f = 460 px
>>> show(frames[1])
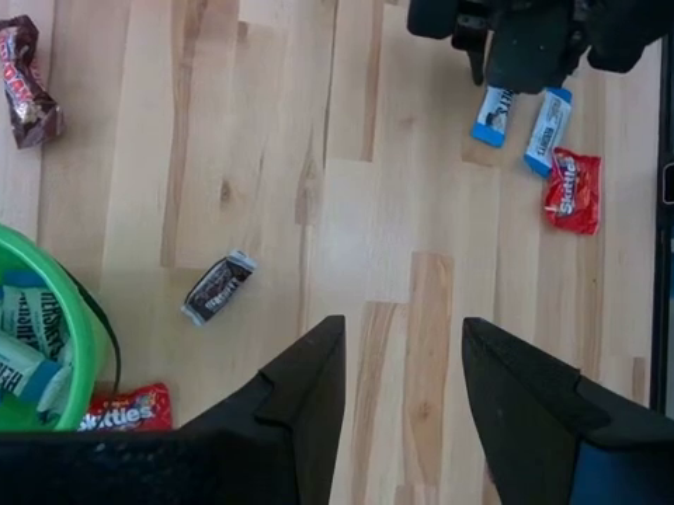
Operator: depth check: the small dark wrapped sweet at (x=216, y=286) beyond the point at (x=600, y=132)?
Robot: No
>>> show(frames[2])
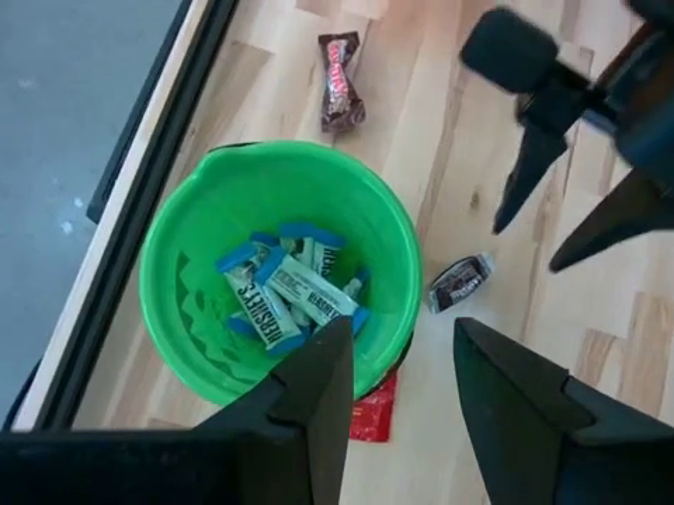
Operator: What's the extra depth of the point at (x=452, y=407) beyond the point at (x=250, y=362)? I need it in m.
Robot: 0.059 meters
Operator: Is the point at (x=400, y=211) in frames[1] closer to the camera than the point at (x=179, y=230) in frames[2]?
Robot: No
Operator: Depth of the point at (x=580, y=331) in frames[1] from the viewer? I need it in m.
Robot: 0.445 meters
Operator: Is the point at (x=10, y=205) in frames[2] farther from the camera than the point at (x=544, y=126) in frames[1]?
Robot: Yes
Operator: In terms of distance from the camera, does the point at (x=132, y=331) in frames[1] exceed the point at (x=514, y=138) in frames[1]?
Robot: No
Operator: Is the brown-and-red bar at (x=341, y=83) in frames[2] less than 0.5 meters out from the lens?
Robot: Yes
